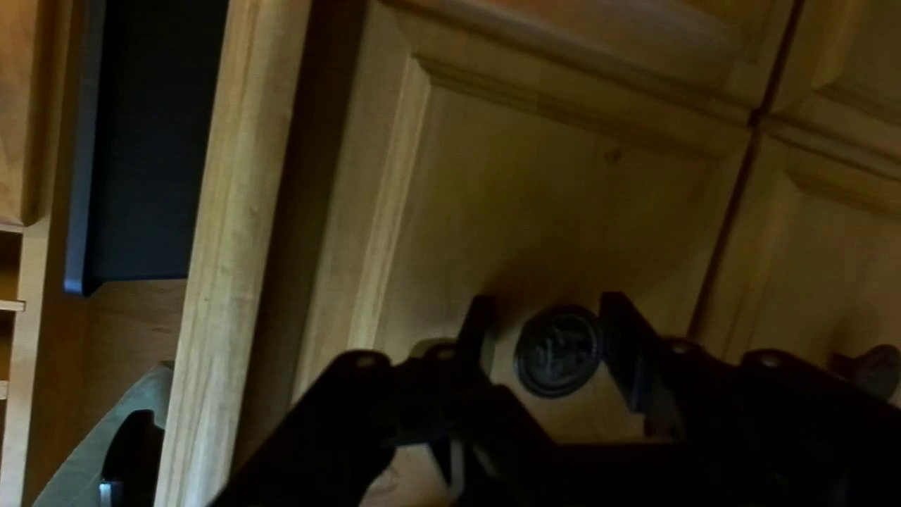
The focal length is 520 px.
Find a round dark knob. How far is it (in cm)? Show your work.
Pixel: (561, 340)
Edge pixels: (558, 306), (558, 396)
Apparent size = 396 − 306 = 90 px
Physical size ≈ 2.8 cm
Distance = focal length × physical size / apparent size = 520 × 2.8 / 90 = 16.2 cm
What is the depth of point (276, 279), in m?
0.145
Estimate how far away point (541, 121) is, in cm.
15.8
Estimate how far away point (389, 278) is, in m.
0.153
